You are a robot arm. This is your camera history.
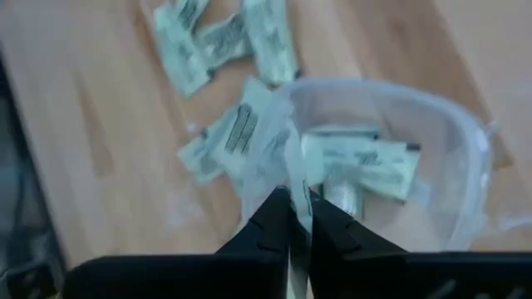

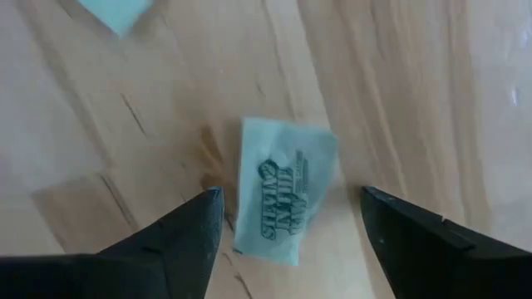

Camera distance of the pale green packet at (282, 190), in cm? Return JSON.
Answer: {"estimate_cm": 10.0}
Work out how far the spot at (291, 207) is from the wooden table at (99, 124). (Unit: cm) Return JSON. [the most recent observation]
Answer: {"estimate_cm": 7.9}
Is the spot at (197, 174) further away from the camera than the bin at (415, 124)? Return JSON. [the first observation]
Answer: {"estimate": true}
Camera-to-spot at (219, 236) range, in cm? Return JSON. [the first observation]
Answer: {"estimate_cm": 20.2}
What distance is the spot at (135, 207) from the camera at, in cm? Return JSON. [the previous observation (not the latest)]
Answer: {"estimate_cm": 24.0}
